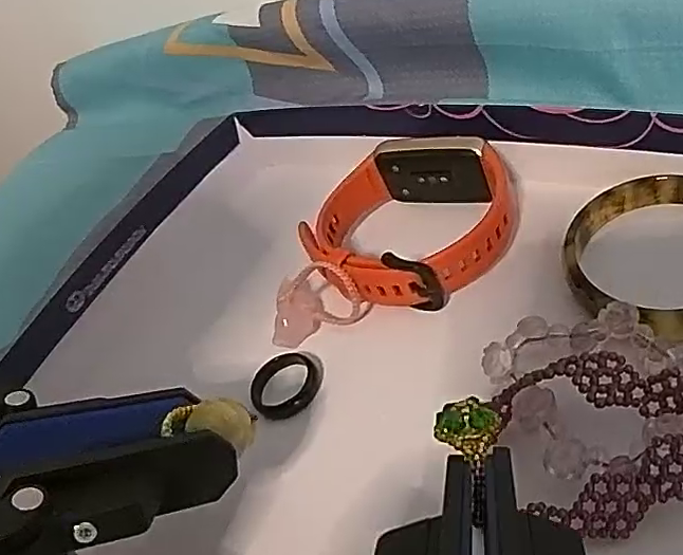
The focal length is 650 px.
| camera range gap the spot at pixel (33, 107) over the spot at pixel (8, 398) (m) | 0.55 |
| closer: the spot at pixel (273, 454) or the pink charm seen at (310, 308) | spot at pixel (273, 454) |
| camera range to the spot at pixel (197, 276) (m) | 0.26 |
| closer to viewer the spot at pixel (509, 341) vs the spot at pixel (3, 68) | spot at pixel (509, 341) |
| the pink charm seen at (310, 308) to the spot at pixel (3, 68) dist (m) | 0.67 |
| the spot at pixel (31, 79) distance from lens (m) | 0.65 |
